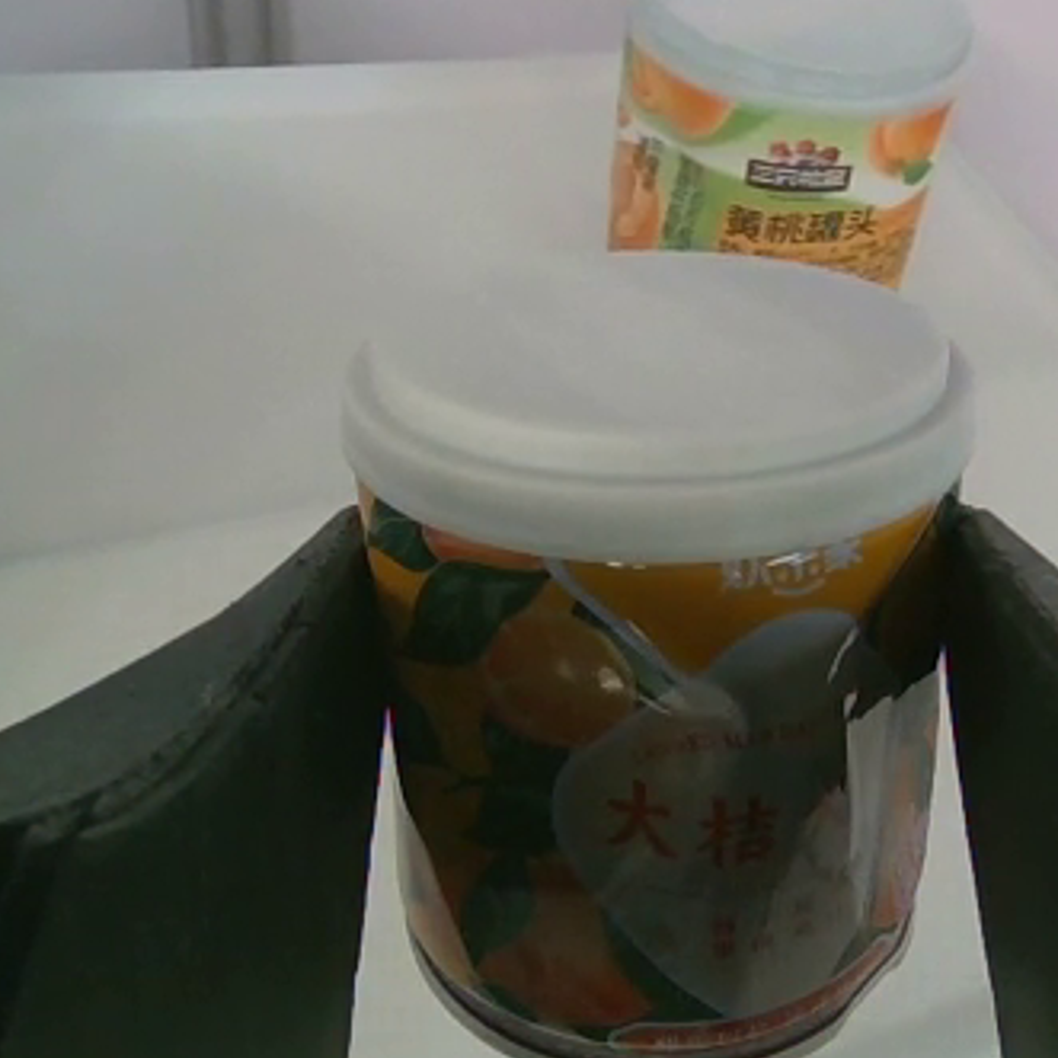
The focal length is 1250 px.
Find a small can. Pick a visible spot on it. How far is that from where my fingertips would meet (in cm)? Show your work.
Where the fingertips would meet: pixel (675, 547), depth ~ 14.9 cm
Small can: pixel (794, 62), depth ~ 24.4 cm
Ahead = object depth - fingertip depth = 24.4 - 14.9 = 9.5 cm
Right of the fingertips ~ 2.2 cm
Down from the fingertips ~ -8.3 cm
Distance = sqrt(ahead**2 + right**2 + down**2) = sqrt(9.5**2 + 2.2**2 + (-8.3)**2) = 12.8 cm
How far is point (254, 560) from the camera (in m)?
0.241
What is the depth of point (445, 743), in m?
0.117
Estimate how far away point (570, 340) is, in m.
0.124
